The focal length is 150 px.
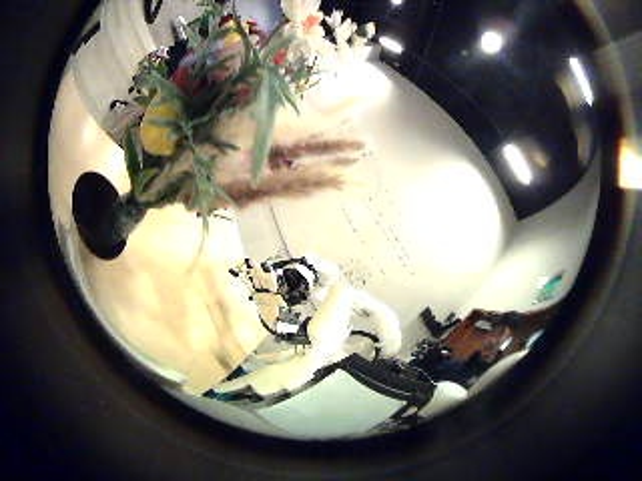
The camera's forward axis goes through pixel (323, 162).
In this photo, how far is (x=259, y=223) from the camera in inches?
48.77

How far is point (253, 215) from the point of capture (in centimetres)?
127.9

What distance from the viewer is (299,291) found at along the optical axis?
30.5 cm

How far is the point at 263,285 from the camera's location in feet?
0.97

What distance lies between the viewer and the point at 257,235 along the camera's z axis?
1179mm

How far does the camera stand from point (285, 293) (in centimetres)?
30.2
